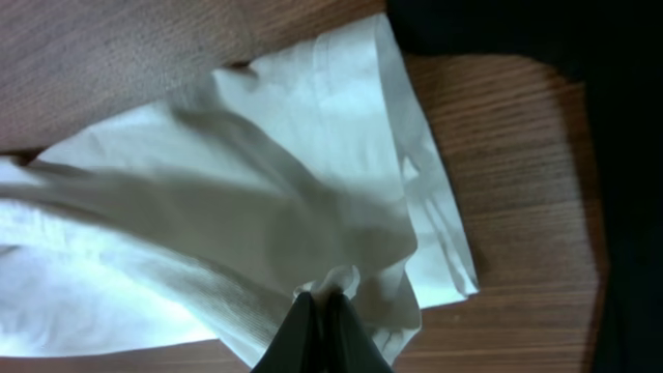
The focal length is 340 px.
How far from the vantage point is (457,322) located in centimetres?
18.6

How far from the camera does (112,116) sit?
0.586 feet

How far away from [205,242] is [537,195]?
0.566ft

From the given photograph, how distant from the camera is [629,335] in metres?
0.161

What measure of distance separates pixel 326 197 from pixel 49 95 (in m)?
0.163

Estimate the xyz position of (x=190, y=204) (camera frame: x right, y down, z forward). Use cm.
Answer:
(-7.8, 1.1, 18.8)

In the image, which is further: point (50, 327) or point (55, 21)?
point (50, 327)

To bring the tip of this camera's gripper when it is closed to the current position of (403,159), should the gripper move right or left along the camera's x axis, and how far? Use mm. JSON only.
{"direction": "right", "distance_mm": 32}

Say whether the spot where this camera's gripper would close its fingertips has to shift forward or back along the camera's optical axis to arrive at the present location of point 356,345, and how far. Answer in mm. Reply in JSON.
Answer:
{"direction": "back", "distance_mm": 32}

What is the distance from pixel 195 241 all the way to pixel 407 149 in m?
0.133

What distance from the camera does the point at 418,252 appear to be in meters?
0.165

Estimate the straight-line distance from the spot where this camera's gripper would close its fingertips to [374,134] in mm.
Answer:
74

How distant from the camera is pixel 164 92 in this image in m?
0.165

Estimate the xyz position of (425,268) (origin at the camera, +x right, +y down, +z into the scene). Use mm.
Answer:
(49, 42, 169)

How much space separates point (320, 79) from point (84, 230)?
0.179 metres

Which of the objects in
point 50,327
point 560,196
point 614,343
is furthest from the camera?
point 50,327

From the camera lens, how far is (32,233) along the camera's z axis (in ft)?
0.719

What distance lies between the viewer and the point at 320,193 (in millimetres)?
166

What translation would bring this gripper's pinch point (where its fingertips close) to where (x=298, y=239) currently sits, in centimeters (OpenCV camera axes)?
(-1.5, -0.6, 8.5)

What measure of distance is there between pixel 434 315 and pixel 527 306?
4.7 centimetres

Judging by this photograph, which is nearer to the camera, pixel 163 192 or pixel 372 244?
pixel 372 244

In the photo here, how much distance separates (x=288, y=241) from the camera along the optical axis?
7.15 inches

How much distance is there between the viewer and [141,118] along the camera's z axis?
170mm

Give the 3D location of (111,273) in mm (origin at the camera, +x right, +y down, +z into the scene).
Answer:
(-147, 59, 226)

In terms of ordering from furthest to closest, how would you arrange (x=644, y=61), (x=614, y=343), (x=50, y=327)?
(x=50, y=327) > (x=614, y=343) > (x=644, y=61)

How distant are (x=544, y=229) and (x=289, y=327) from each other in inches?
5.26
